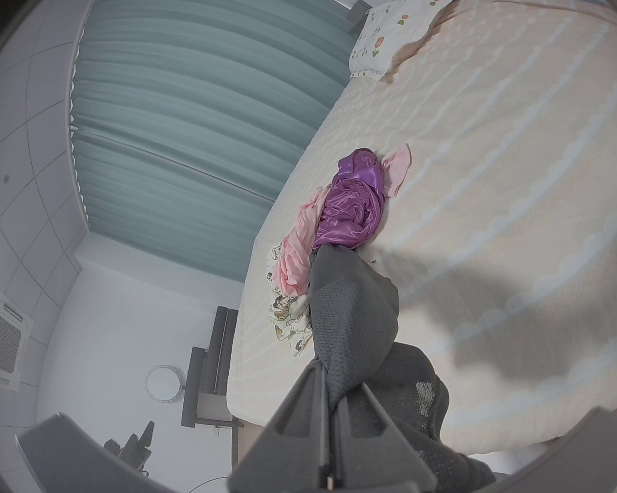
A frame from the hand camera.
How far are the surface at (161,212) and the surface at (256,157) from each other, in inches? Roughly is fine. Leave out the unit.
53

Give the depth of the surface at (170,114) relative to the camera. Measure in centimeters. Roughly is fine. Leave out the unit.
126

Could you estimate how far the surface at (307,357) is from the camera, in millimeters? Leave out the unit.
368

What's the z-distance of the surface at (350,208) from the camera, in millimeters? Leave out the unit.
352

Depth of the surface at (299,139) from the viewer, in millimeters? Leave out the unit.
1508

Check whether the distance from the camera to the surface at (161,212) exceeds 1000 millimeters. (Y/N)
Y

